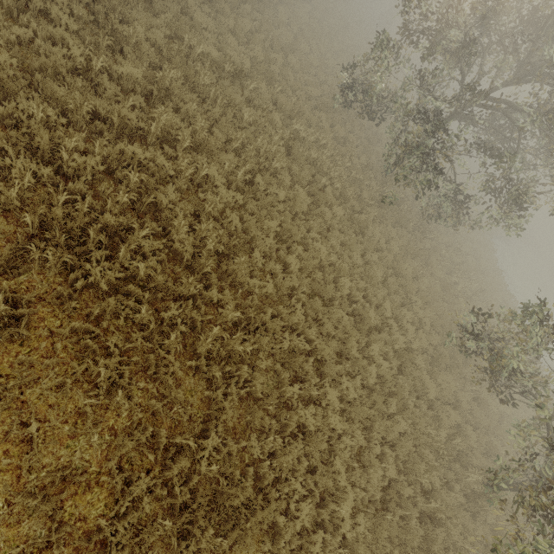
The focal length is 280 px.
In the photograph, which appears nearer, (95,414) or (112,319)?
(95,414)

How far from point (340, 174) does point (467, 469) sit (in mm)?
11515

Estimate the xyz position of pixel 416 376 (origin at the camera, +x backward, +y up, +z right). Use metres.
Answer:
(-9.28, -3.32, 4.68)

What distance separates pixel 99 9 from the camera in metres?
7.29

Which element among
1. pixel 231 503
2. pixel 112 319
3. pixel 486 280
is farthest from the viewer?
pixel 486 280

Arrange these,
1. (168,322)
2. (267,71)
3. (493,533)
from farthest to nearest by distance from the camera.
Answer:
(267,71) → (493,533) → (168,322)

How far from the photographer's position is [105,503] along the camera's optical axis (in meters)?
3.89

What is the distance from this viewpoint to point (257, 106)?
10.6 meters

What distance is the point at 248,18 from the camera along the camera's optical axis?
13.0 meters

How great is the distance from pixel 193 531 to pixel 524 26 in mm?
22312

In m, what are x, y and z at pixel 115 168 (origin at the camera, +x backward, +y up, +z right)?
(-5.87, 2.30, -3.42)

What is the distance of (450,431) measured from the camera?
9.09 m

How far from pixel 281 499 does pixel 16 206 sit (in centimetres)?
693

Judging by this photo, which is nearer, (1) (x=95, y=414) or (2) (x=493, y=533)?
(1) (x=95, y=414)

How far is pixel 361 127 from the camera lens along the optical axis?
16719 mm

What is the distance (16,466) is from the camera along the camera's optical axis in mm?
3527

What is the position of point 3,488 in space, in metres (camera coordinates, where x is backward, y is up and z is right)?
(-3.35, -2.56, -3.30)

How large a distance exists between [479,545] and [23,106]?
15.5 metres

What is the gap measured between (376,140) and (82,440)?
19281mm

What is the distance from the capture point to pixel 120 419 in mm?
4371

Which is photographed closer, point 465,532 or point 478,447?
point 465,532

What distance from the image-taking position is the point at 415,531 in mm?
6707
